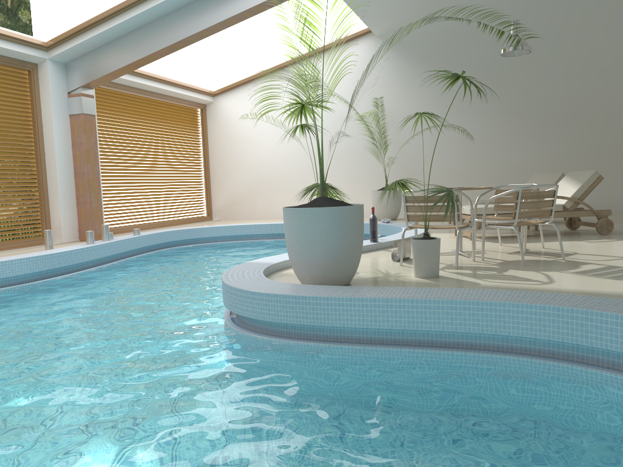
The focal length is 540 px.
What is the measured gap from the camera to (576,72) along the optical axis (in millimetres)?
11001

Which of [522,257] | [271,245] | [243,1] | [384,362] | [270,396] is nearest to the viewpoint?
[270,396]

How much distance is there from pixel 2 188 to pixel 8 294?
10.9 feet

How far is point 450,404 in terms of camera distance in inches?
102

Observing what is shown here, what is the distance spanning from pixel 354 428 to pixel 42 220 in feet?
27.1

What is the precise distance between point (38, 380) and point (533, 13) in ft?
37.7

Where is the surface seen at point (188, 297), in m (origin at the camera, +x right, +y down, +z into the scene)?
(-1.24, 0.64, 5.45)

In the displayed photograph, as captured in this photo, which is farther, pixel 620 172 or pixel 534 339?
pixel 620 172

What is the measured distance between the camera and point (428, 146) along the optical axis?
39.8 ft

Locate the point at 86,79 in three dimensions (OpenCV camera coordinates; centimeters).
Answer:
(-380, -260, 910)

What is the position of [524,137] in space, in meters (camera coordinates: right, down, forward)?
(4.51, -2.03, 11.45)

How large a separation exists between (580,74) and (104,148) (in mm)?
9747

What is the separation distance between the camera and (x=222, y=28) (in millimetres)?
8425

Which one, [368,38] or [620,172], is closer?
[620,172]

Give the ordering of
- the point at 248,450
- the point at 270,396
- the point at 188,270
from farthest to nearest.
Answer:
the point at 188,270, the point at 270,396, the point at 248,450

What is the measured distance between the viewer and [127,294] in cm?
571

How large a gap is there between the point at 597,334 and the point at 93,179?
8545 mm

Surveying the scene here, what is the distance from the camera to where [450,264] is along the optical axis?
5.22 meters

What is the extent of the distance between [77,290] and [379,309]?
4007 mm

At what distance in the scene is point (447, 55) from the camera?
11.8 metres

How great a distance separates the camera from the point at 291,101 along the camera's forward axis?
13.1 m

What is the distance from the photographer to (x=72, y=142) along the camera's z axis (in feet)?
30.6

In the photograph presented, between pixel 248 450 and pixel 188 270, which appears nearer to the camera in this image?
pixel 248 450
